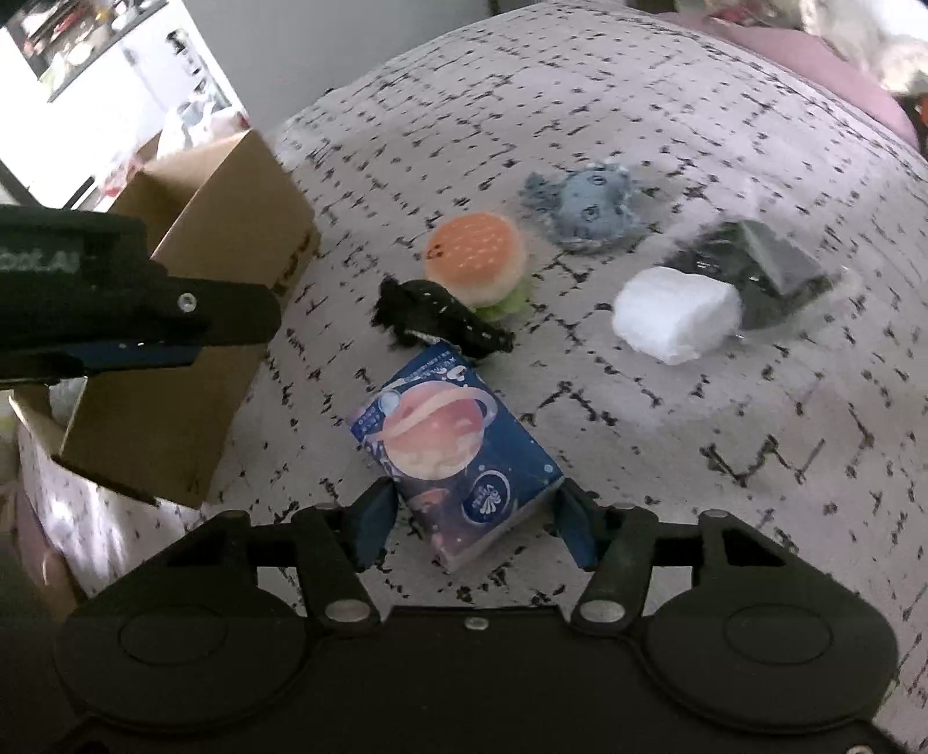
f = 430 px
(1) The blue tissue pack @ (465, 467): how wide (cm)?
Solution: 4.2
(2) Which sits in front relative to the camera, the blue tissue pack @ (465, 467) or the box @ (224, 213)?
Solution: blue tissue pack
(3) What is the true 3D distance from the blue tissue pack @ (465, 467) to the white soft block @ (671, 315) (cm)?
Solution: 9.1
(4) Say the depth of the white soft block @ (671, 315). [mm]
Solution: 146
